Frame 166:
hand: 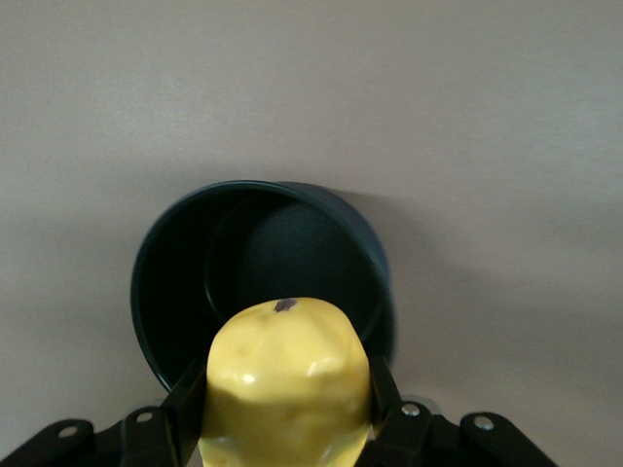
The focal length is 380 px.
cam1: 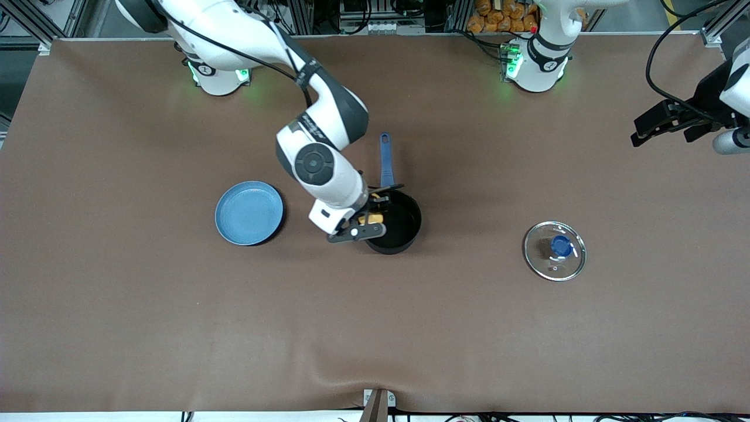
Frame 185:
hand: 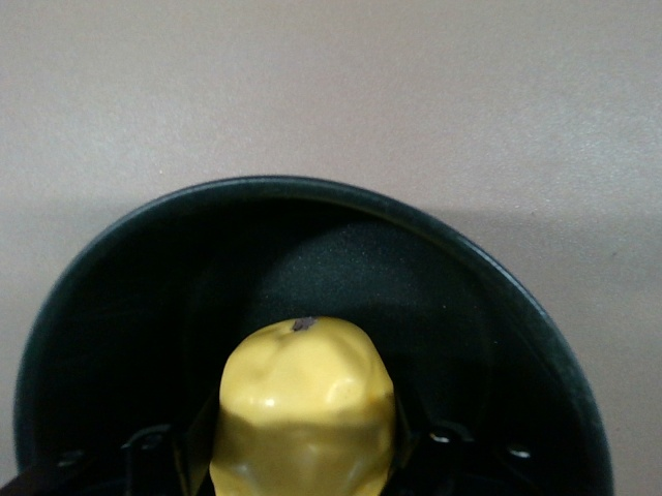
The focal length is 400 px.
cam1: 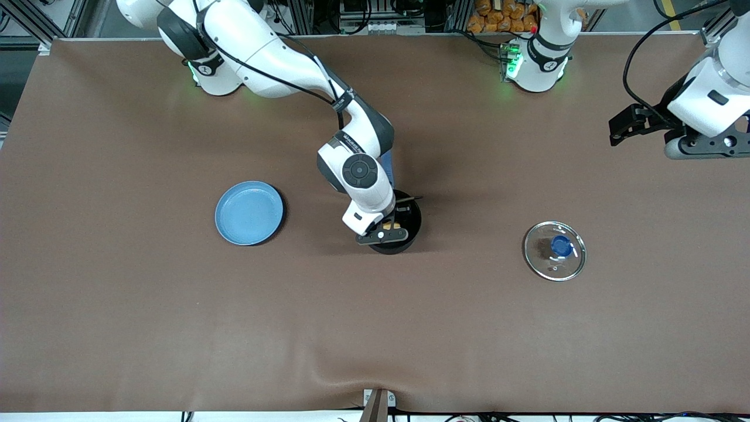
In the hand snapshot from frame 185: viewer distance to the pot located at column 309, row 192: 100 mm
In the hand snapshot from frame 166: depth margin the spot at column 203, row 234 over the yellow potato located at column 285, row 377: 159 mm
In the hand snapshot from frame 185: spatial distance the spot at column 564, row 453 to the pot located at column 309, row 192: 95 mm
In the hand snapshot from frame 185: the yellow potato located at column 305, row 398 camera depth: 130 mm
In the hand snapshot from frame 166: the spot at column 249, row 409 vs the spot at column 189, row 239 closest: the spot at column 249, row 409
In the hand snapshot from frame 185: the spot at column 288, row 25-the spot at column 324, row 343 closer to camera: the spot at column 324, row 343
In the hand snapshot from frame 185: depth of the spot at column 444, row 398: 177 mm
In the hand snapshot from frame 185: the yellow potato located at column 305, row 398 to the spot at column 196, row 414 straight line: 36 mm
